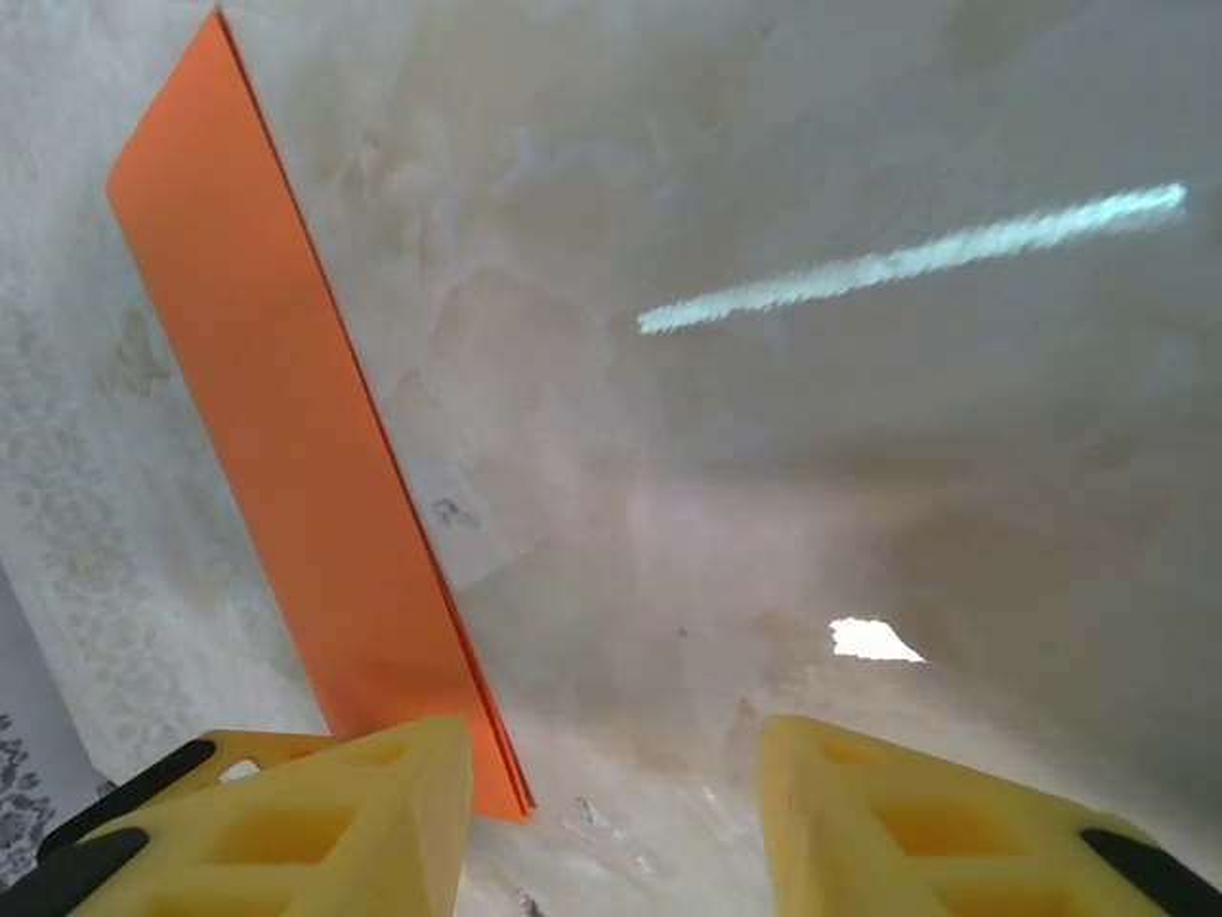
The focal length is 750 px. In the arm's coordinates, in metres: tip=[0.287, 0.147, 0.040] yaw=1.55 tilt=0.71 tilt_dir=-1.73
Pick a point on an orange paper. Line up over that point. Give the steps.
Orange paper: pixel (201, 199)
Spot straight below the gripper: (754, 634)
Gap right in the image ≈ -0.160 m
Gap up in the image ≈ 0.063 m
Image right, in the arm's axes = (cos(yaw), sin(yaw)) = (cos(1.55), sin(1.55)) = (0.021, 1.000)
Image up, in the arm's axes = (-sin(yaw), cos(yaw)) = (-1.000, 0.021)
Move = gap right · image right + gap up · image up = -0.160 · (0.021, 1.000) + 0.063 · (-1.000, 0.021) = (-0.066, -0.159) m
Target = tip + move = (0.287, 0.147) + (-0.066, -0.159) = (0.221, -0.012) m
Length of the move = √((-0.066)² + (-0.159)²) = 0.172 m
Lined up before moving (within 0.02 m)? 0.172 ≥ 0.02, so no
